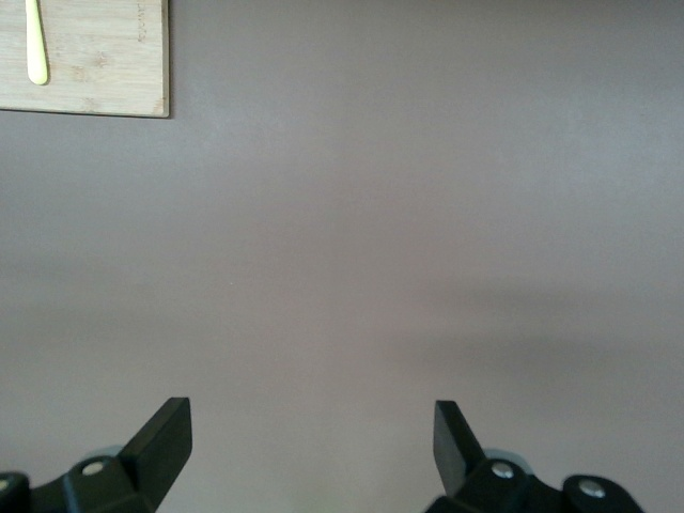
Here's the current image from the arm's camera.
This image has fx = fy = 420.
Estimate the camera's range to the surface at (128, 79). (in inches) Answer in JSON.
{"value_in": 20.8}
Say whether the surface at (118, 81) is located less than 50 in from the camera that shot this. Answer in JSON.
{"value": true}
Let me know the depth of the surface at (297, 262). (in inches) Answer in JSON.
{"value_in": 22.5}
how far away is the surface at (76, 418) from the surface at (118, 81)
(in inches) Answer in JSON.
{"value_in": 19.6}
